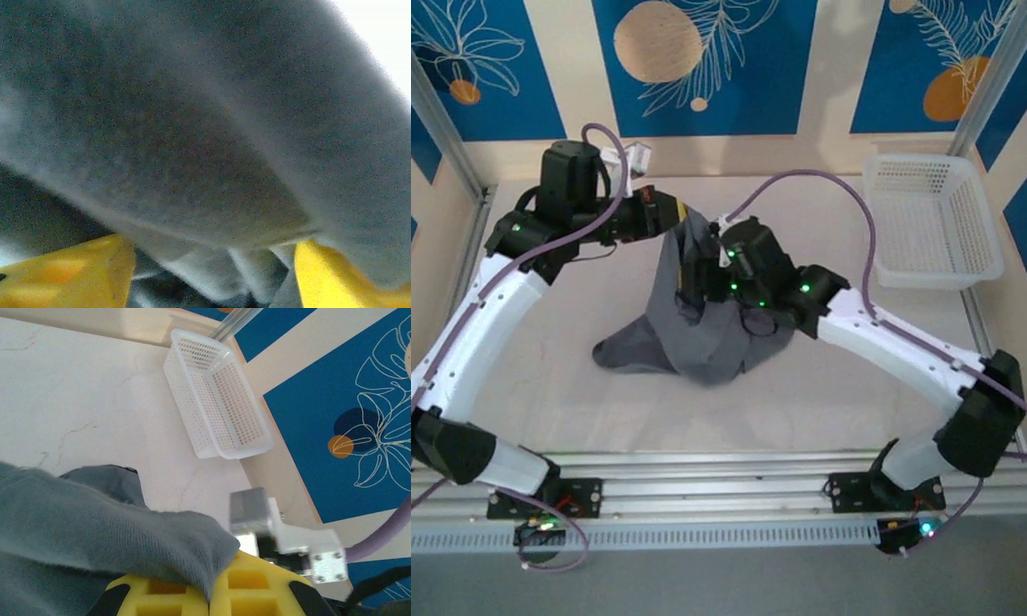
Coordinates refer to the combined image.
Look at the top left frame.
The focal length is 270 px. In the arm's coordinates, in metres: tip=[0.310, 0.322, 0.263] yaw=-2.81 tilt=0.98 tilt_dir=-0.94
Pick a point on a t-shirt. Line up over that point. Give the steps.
T-shirt: at (198, 123)
Spot straight below the gripper: (215, 248)
Error right in the picture ≈ 0.015 m (measured parallel to the ground, though from here the point appears left of the landing spot)
Error up in the picture ≈ 0.021 m
Picture right, in the arm's axes = (cos(yaw), sin(yaw)) = (cos(-2.81), sin(-2.81)) = (-0.946, -0.326)
Picture up, in the arm's axes = (-sin(yaw), cos(yaw)) = (0.326, -0.946)
Move = error right * picture right + error up * picture up = 0.015 * (-0.946, -0.326) + 0.021 * (0.326, -0.946) = (-0.007, -0.025) m
Target = tip + move = (0.310, 0.322) + (-0.007, -0.025) = (0.303, 0.297) m
Distance to move = sqrt((-0.007)^2 + (-0.025)^2) = 0.026 m
Lined up to begin with (within 0.02 m)? 0.026 >= 0.02, so no
